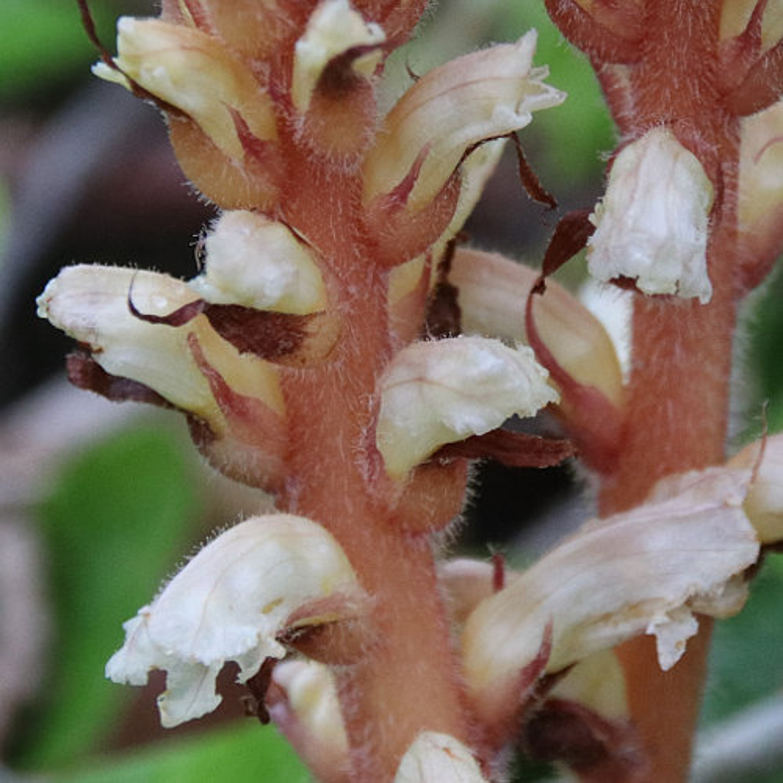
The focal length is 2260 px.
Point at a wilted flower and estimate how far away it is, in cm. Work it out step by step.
Pixel: (232, 608)
Endpoints: (132, 683), (329, 536)
Size in pixels = sqrt((329 - 132)^2 + (683 - 536)^2) = 246 px
Real size: about 1.3 cm
Distance from the camera = focal length * real size / size in pixels = 2260 * 1.3 / 246 = 11.9 cm
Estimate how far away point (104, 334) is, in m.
0.128
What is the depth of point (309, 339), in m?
0.122
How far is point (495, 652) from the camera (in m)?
0.132
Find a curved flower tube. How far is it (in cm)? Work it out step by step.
Pixel: (616, 588)
Endpoints: (465, 672), (744, 515)
Size in pixels = sqrt((744 - 465)^2 + (672 - 515)^2) = 320 px
Real size: about 1.9 cm
Distance from the camera = focal length * real size / size in pixels = 2260 * 1.9 / 320 = 13.4 cm
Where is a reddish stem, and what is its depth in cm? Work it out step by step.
Pixel: (365, 500)
Endpoints: (304, 157), (393, 772)
Size in pixels = sqrt((393 - 304)^2 + (772 - 157)^2) = 621 px
Real size: about 3.5 cm
Distance from the camera = focal length * real size / size in pixels = 2260 * 3.5 / 621 = 12.7 cm
